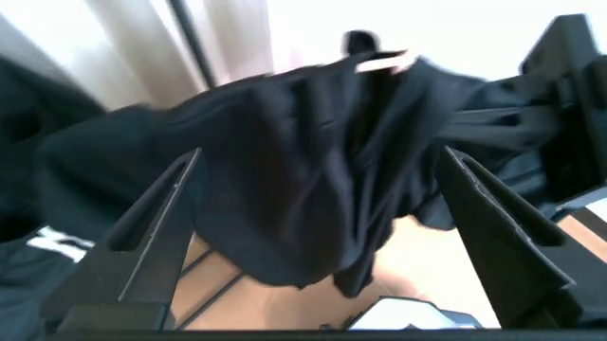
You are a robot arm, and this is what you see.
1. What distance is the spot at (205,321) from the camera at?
117.5 cm.
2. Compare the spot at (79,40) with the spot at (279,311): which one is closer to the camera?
The spot at (79,40).
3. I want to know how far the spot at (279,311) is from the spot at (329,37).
100.0 cm.
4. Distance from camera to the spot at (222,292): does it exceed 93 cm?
Yep.
